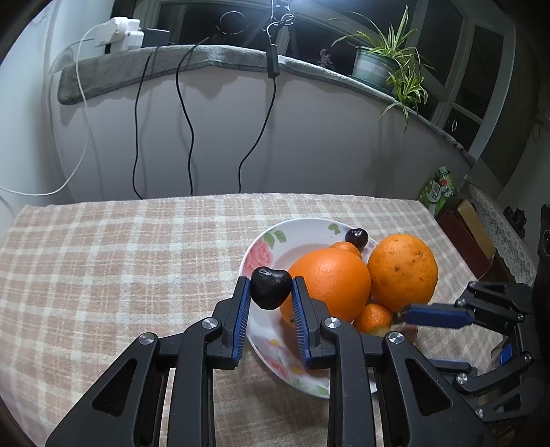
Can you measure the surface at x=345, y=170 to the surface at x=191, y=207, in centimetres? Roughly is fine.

about 44 cm

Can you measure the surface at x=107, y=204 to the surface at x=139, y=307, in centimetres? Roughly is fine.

about 15 cm

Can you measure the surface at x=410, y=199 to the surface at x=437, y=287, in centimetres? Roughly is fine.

about 63 cm

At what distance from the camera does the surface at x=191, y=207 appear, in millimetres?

about 243 mm

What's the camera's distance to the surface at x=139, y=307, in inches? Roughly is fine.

about 6 in

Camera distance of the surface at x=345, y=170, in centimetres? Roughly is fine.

about 54 cm

